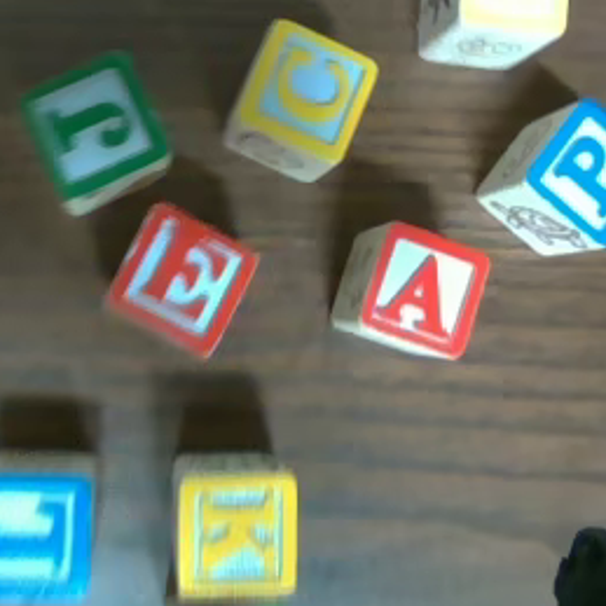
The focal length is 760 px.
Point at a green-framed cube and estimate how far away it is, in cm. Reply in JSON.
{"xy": [92, 118], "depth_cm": 18.8}
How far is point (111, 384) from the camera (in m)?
0.219
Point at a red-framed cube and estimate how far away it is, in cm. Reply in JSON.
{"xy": [186, 277], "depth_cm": 19.1}
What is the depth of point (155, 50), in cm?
22.1
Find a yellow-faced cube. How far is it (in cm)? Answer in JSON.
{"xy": [237, 499], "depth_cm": 19.1}
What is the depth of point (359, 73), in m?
0.196
